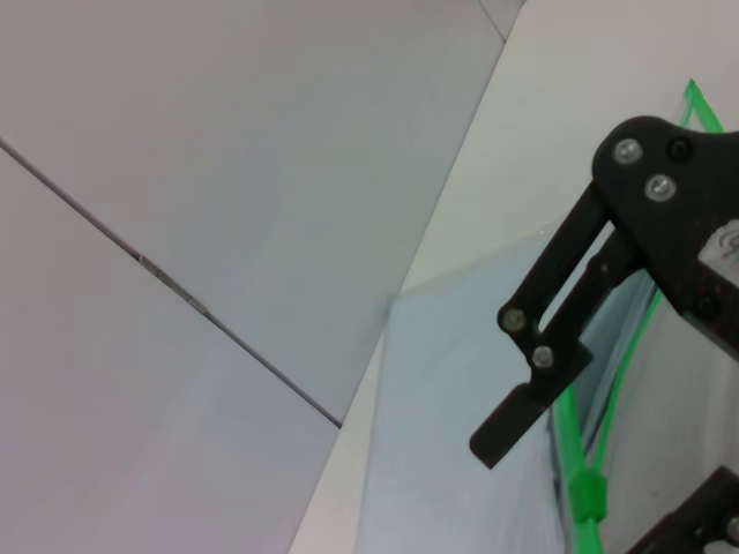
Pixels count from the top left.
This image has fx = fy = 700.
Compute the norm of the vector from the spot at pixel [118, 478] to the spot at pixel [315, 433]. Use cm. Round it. Approximately 13 centimetres.
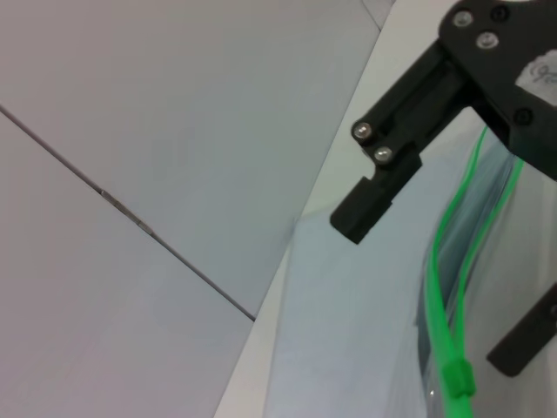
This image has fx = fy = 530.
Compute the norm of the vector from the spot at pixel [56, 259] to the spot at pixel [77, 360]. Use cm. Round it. Approximately 7 centimetres.
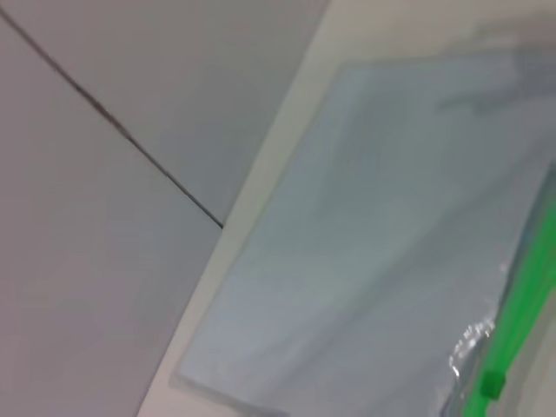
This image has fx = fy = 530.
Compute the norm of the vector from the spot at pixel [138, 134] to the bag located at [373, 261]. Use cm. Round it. Approximately 19 centimetres.
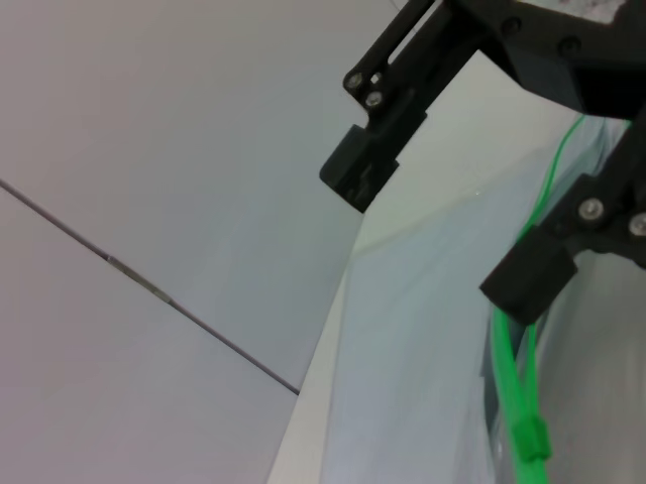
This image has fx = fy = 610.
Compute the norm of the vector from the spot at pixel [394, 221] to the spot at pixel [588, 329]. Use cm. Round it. Approximately 22 centimetres.
